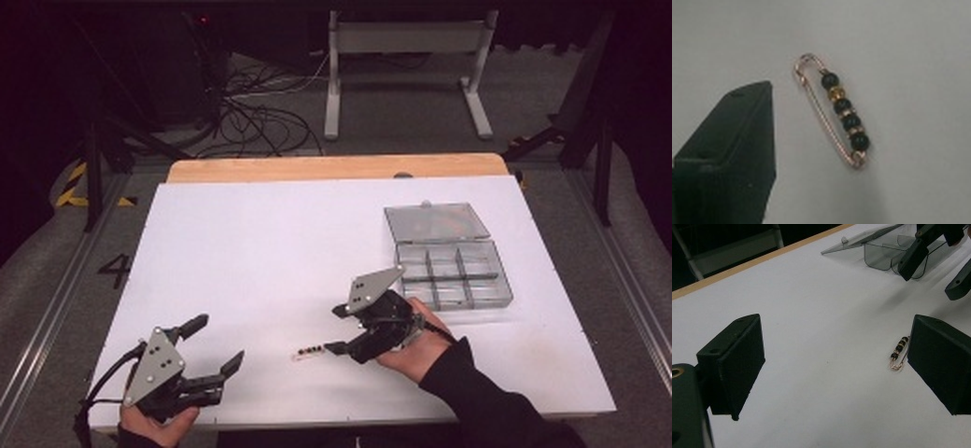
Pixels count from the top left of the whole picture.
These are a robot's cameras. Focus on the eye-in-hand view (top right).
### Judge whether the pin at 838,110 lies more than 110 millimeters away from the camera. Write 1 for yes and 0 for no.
1

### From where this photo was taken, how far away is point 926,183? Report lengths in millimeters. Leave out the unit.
165

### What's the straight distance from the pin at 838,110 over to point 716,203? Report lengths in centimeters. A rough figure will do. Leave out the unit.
11

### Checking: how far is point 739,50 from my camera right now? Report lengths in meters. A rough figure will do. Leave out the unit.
0.20

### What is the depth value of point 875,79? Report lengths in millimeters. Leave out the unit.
187

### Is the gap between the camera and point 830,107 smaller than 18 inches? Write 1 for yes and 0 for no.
1

